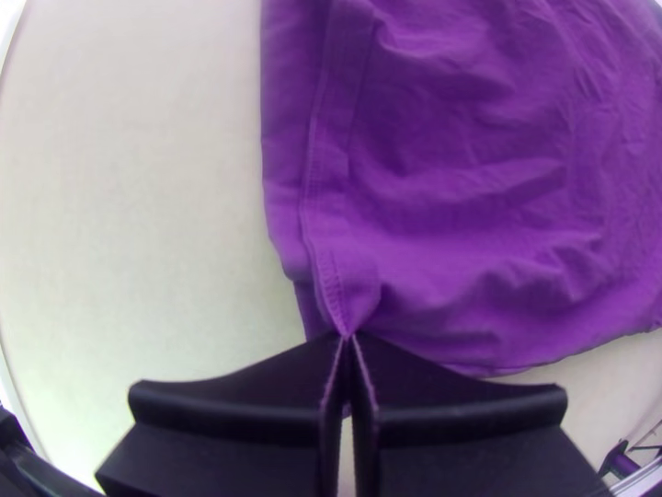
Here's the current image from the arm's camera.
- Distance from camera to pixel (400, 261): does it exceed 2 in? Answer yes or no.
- Yes
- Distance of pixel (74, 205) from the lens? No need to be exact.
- 6 in
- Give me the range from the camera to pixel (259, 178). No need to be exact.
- 6 in
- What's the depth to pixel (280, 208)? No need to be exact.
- 6 in
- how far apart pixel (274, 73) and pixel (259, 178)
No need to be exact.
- 2 in
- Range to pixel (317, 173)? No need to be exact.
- 5 in
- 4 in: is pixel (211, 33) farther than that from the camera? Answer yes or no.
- Yes
